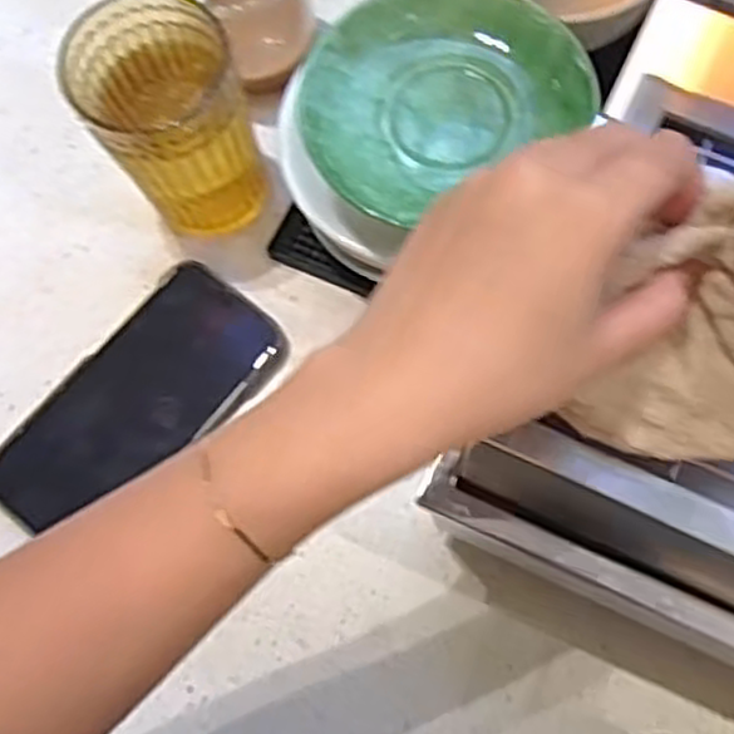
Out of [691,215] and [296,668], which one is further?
[296,668]

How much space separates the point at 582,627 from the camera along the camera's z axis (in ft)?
1.484

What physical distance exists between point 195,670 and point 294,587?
61 millimetres

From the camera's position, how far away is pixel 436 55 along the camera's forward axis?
17.96 inches

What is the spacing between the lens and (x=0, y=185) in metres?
0.554

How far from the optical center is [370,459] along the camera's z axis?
0.254 meters

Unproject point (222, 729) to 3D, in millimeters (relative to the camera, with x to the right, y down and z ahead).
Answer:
(-69, 177, 453)

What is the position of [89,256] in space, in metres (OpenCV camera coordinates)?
(-0.156, -0.063, 0.535)

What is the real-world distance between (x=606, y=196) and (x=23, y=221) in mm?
402

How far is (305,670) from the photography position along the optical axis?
457mm

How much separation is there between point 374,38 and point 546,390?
271 millimetres

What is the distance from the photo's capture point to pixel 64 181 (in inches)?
21.79

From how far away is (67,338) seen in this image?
0.518 m

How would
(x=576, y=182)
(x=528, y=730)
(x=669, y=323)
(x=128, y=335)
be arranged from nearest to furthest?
(x=576, y=182) < (x=669, y=323) < (x=528, y=730) < (x=128, y=335)

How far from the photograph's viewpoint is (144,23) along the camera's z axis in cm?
45.1

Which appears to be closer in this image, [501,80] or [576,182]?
[576,182]

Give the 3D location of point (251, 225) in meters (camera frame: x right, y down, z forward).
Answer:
(-0.064, -0.081, 0.522)

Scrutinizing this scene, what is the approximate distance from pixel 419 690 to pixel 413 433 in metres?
0.245

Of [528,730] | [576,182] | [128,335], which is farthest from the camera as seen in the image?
[128,335]

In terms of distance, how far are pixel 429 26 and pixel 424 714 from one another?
346 mm

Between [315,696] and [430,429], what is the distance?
253mm

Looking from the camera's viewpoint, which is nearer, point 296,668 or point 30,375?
point 296,668

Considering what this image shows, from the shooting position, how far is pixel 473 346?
249 millimetres
